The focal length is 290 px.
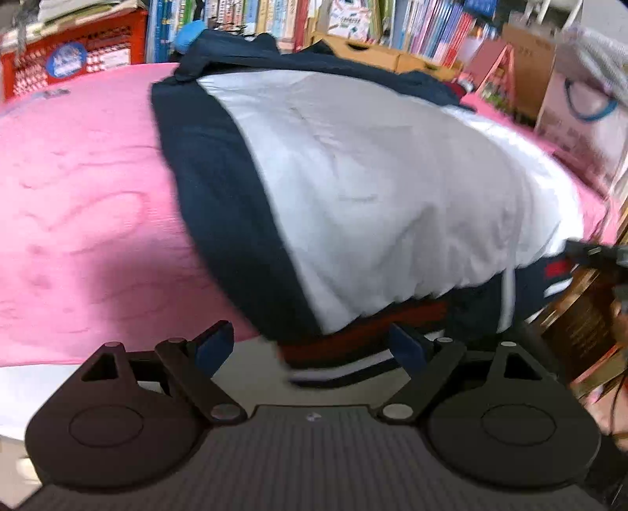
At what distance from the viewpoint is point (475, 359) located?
3.08 inches

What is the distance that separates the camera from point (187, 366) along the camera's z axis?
0.076m

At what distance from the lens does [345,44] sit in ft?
1.769

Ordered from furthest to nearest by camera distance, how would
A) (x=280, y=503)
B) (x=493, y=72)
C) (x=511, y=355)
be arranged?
(x=493, y=72)
(x=511, y=355)
(x=280, y=503)

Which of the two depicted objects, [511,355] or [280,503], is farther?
[511,355]

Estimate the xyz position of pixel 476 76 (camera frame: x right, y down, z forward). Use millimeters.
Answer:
(434, -483, 591)

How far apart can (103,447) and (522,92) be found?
991 mm

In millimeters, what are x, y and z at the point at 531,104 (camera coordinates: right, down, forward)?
(621, -437, 586)

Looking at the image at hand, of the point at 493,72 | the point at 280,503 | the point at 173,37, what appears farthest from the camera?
the point at 493,72

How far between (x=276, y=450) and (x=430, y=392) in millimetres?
40

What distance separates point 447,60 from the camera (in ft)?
2.150

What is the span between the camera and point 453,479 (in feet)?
0.124

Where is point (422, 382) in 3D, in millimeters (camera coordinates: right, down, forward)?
(29, 33, 70)

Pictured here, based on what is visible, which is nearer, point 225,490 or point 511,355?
point 225,490

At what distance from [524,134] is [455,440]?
0.710 m

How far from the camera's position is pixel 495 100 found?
1.954 feet

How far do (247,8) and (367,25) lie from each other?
0.282 metres

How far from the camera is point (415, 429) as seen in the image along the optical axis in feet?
0.175

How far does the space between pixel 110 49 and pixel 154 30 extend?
0.094 meters

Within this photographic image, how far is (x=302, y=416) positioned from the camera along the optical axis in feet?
0.197

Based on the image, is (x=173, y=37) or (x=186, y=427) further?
(x=173, y=37)

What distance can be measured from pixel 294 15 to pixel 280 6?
0.134 ft

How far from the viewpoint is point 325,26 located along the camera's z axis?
506 millimetres
